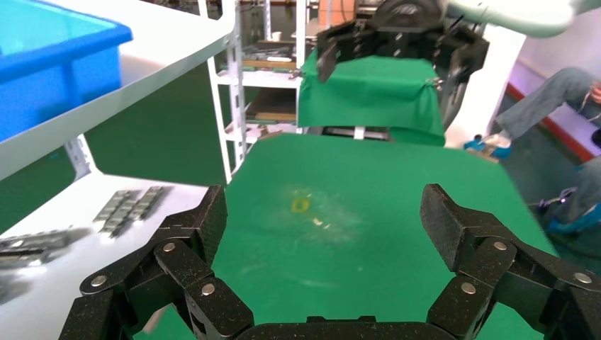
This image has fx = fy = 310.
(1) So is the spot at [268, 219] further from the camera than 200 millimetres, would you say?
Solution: Yes.
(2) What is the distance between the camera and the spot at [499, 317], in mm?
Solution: Approximately 405 millimetres.
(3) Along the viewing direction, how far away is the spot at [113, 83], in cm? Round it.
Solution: Approximately 31 centimetres.
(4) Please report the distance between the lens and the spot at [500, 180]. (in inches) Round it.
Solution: Approximately 26 inches.
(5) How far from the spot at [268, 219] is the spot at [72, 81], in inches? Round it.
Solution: Approximately 14 inches.
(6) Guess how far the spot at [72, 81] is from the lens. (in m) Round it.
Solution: Approximately 0.25 metres.
